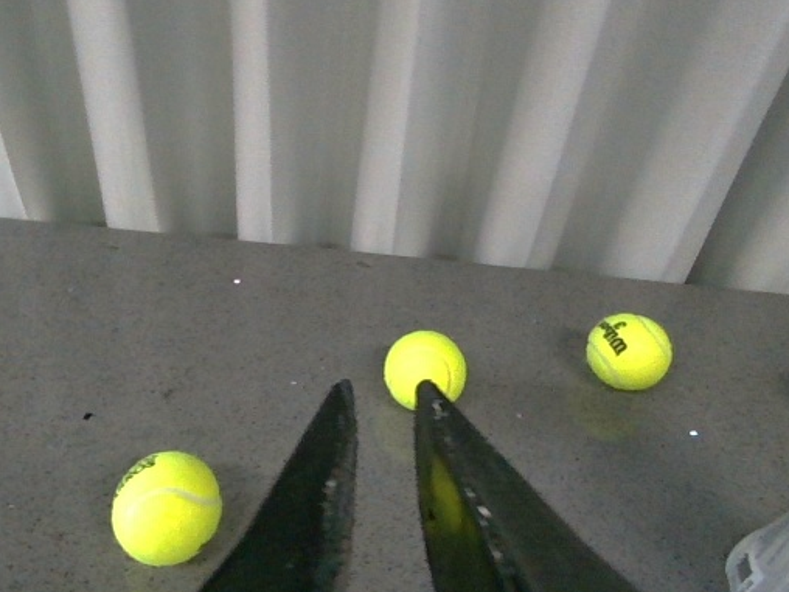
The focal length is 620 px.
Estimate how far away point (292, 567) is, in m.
0.06
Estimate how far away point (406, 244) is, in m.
0.72
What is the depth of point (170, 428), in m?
0.49
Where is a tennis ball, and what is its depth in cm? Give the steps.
Position in the image: (166, 501)
Edges: (166, 452), (166, 564)
Apparent span = 564 - 452 = 112 px
True span ~ 6.7 cm
Depth = focal length * true span / apparent span = 620 * 6.7 / 112 = 37.1 cm
